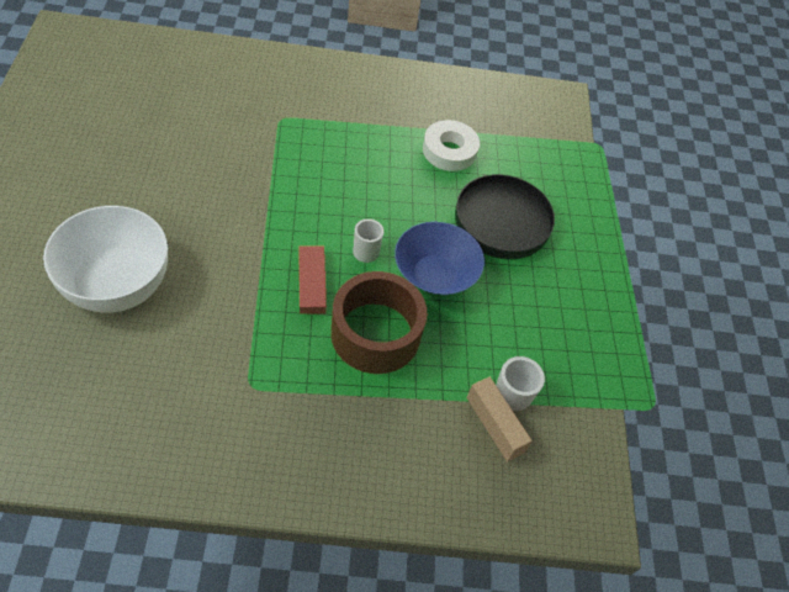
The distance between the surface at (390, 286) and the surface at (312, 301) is 0.083 m.
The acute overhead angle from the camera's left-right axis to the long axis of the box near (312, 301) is 86°.
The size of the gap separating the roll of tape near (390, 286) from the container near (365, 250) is 0.046 m.
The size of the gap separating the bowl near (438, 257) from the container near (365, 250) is 0.017 m.
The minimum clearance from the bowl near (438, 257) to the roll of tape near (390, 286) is 0.010 m.
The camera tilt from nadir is 35°.
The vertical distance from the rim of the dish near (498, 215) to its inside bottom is 0.013 m.
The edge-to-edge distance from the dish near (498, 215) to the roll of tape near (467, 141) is 0.031 m.
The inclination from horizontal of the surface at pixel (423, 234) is 51°.
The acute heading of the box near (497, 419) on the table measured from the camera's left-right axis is 61°.
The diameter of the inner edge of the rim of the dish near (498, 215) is 0.115 m.
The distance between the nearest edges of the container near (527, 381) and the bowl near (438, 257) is 0.094 m.
